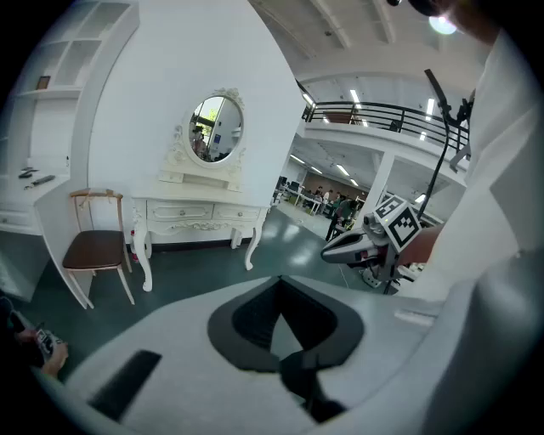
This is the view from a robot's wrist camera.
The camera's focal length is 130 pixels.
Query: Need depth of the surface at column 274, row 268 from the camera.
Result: approximately 155.9 centimeters
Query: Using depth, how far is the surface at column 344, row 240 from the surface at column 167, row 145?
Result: approximately 122.7 centimeters
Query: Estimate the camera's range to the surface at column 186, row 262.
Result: approximately 109.4 centimeters
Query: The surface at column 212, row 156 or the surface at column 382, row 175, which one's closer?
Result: the surface at column 212, row 156
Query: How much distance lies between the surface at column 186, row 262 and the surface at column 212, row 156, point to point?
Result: approximately 104.8 centimeters
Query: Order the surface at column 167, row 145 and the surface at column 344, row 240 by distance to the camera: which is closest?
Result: the surface at column 344, row 240
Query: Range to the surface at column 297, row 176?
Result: approximately 619.7 centimeters
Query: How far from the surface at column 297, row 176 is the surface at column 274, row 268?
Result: approximately 548.2 centimeters
